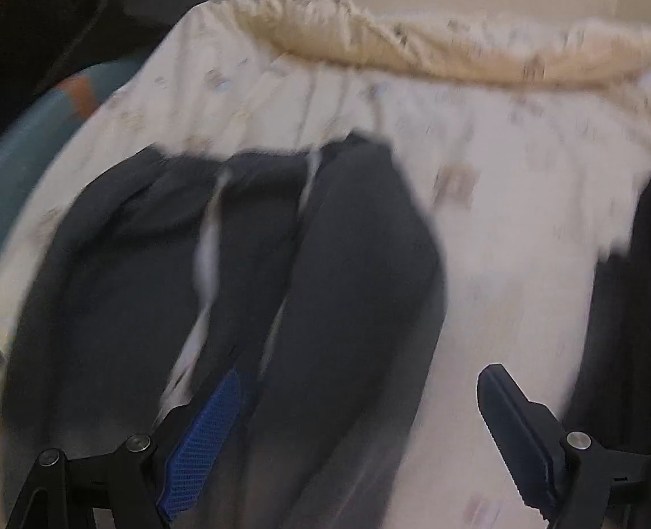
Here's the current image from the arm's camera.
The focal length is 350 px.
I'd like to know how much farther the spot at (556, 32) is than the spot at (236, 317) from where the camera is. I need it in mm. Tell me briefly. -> About 155 mm.
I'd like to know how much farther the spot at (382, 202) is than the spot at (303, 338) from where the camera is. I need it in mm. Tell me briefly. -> About 46 mm.
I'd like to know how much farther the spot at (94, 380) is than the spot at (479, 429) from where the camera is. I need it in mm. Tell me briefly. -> About 52 mm.
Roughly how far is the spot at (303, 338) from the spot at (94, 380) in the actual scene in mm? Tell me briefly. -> Just about 220 mm.
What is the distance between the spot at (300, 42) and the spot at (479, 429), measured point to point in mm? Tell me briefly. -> Approximately 717 mm.
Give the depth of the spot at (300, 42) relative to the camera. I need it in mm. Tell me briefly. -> The depth is 614 mm.
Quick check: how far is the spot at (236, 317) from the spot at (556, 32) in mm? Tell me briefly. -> The distance is about 729 mm.
